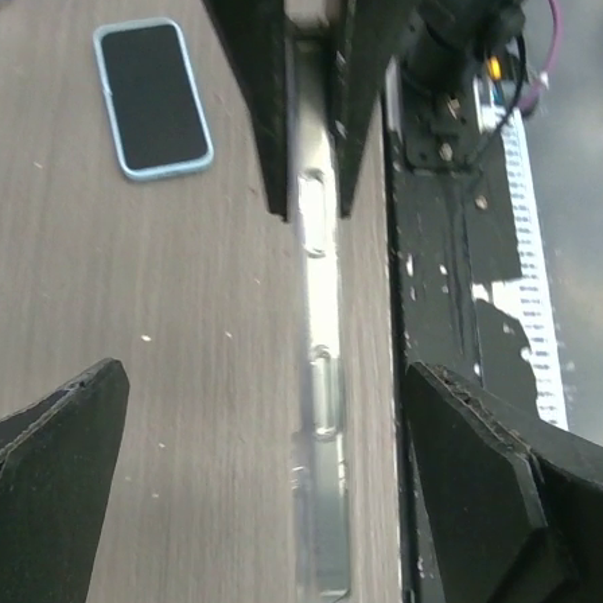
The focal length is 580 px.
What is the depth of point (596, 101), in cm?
55.7
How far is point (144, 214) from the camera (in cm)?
47.4
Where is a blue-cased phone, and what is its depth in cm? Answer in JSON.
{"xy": [162, 137], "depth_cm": 48.5}
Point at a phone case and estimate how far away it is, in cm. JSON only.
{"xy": [189, 166], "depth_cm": 48.1}
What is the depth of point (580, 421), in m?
0.455
